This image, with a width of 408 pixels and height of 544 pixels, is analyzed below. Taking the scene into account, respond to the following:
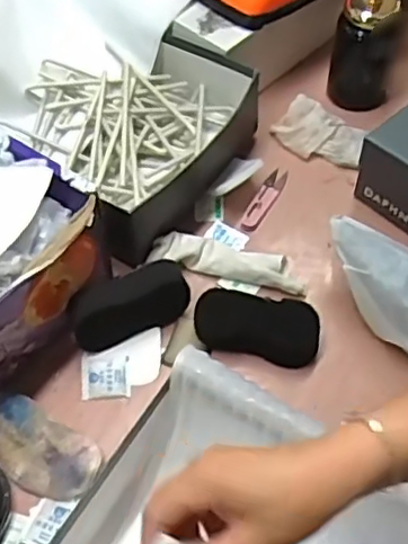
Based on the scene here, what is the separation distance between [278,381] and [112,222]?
9.16 inches

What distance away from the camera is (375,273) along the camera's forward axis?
66.5 cm

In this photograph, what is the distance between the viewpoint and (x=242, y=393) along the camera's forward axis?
1.892 ft

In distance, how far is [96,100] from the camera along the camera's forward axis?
0.846 meters

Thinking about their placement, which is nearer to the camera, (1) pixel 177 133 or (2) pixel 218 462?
(2) pixel 218 462

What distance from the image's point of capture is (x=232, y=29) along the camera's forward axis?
81.4 centimetres

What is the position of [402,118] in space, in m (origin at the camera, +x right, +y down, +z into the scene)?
(0.217, -0.167, 0.749)

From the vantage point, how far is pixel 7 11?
827 mm

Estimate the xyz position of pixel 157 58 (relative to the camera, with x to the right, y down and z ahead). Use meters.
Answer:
(-0.058, -0.267, 0.856)

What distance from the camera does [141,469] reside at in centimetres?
64.3

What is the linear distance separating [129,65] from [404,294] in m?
0.446

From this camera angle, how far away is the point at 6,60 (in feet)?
2.682

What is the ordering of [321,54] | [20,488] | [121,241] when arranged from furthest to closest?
[321,54] > [121,241] > [20,488]

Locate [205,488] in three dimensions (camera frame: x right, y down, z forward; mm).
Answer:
(1, 125, 396)

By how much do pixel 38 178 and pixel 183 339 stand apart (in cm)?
21.9

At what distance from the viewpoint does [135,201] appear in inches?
31.00

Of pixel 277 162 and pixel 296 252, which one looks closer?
pixel 296 252

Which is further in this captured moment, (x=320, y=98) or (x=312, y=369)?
(x=320, y=98)

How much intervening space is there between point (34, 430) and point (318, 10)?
62.5cm

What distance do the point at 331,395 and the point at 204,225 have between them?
247 millimetres

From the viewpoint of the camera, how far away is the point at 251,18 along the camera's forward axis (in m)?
0.802

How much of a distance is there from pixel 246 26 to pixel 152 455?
0.500 metres

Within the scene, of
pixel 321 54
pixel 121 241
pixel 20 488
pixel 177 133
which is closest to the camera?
pixel 20 488
